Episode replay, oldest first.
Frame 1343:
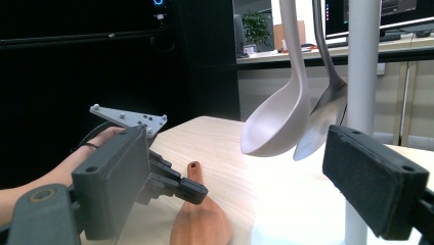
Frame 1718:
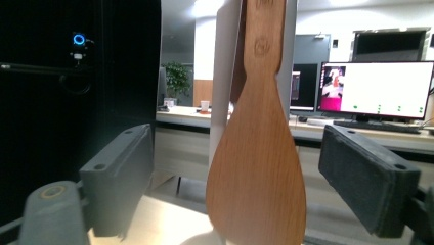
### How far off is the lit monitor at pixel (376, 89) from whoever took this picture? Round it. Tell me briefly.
Close to 140cm.

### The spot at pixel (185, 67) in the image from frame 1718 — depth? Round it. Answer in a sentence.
Its depth is about 471cm.

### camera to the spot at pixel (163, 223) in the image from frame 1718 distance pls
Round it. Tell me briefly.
Approximately 50cm.

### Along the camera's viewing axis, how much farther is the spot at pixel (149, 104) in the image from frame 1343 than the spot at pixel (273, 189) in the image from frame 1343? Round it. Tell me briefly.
116cm.

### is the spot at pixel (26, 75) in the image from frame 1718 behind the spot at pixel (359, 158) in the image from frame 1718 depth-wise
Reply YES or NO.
YES.

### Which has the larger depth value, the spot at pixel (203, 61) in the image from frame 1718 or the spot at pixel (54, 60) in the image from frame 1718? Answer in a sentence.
The spot at pixel (203, 61) in the image from frame 1718 lies farther out.

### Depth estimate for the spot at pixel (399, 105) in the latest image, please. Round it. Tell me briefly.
Around 136cm.

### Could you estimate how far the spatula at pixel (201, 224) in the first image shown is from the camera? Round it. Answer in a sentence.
It's roughly 28cm from the lens.

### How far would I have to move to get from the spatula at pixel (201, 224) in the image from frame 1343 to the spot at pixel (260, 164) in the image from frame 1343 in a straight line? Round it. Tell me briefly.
Best guess: 17cm.

